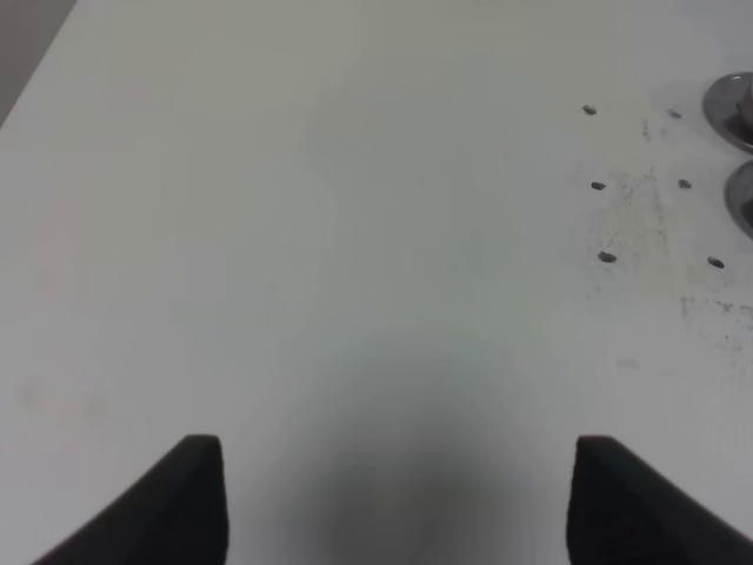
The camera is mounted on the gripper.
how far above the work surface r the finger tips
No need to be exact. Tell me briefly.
The drop is 231 millimetres.
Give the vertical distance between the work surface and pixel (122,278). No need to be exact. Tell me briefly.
It's 0 millimetres up.
